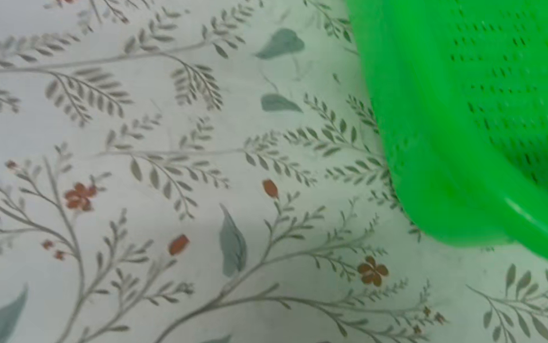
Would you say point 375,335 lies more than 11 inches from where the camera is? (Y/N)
N
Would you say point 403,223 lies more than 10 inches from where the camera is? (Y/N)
N
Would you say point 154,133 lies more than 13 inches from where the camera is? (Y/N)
N
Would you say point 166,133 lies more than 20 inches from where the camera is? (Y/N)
N
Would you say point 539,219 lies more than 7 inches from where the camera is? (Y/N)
N
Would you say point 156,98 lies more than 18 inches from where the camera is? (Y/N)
N
